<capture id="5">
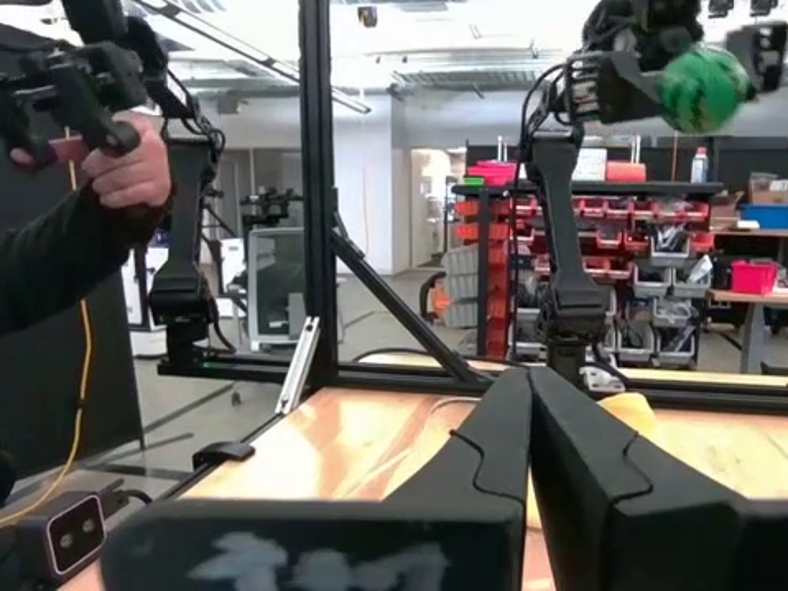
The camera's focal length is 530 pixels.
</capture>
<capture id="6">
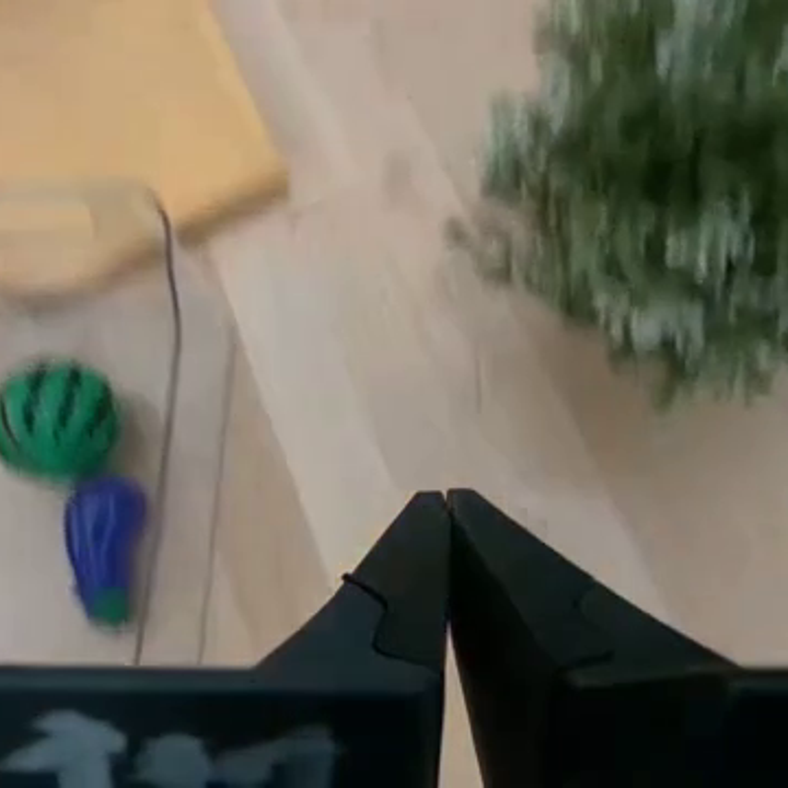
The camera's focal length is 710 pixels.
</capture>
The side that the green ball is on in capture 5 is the right.
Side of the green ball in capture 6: left.
